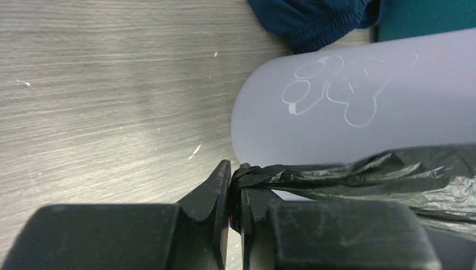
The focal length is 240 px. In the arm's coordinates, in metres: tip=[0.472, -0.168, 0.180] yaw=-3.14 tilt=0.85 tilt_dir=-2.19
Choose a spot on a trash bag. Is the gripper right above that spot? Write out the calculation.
Trash bag: at (422, 177)
Going straight down, the gripper lands at: (233, 165)
Gap right in the image ~ 0.054 m
Gap up in the image ~ 0.007 m (as if seen from straight overhead; perspective puts the point's pixel below the landing spot)
Image right, in the arm's axes = (cos(yaw), sin(yaw)) = (cos(-3.14), sin(-3.14)) = (-1.000, -0.002)
Image up, in the arm's axes = (-sin(yaw), cos(yaw)) = (0.002, -1.000)
Move = gap right * image right + gap up * image up = 0.054 * (-1.000, -0.002) + 0.007 * (0.002, -1.000) = (-0.054, -0.007) m
Target = tip + move = (0.472, -0.168) + (-0.054, -0.007) = (0.418, -0.175) m
Distance to move = sqrt((-0.054)**2 + (-0.007)**2) = 0.054 m
Lined up (within 0.02 m)? 0.054 >= 0.02, so no
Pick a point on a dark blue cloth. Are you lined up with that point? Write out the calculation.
Dark blue cloth: at (312, 22)
Going straight down, the gripper lands at: (233, 165)
Gap right in the image ~ 0.191 m
Gap up in the image ~ 0.128 m
Image right, in the arm's axes = (cos(yaw), sin(yaw)) = (cos(-3.14), sin(-3.14)) = (-1.000, -0.002)
Image up, in the arm's axes = (-sin(yaw), cos(yaw)) = (0.002, -1.000)
Move = gap right * image right + gap up * image up = 0.191 * (-1.000, -0.002) + 0.128 * (0.002, -1.000) = (-0.191, -0.128) m
Target = tip + move = (0.472, -0.168) + (-0.191, -0.128) = (0.281, -0.296) m
Distance to move = sqrt((-0.191)**2 + (-0.128)**2) = 0.230 m
Lined up (within 0.02 m)? 0.230 >= 0.02, so no
